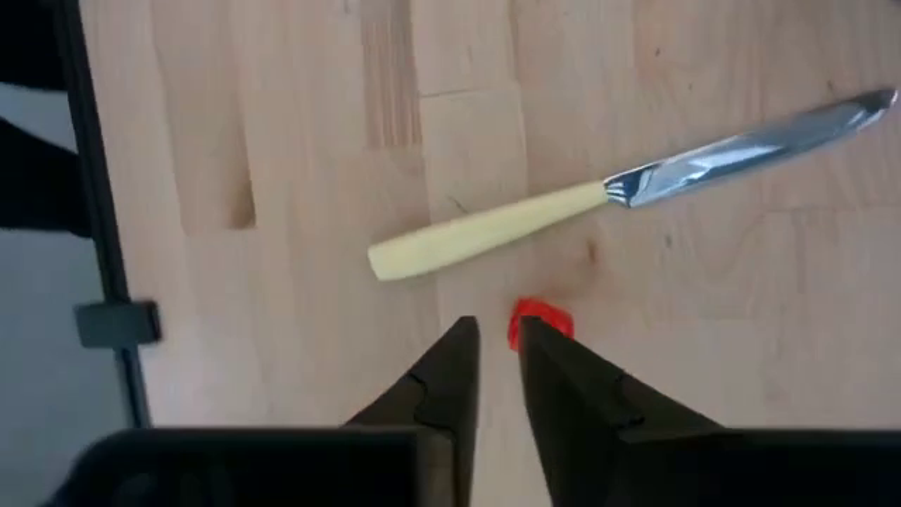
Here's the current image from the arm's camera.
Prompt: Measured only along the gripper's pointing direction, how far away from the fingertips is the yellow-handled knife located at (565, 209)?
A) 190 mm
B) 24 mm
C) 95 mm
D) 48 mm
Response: C

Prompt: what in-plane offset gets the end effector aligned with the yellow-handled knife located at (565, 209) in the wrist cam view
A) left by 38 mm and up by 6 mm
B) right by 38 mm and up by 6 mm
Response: B

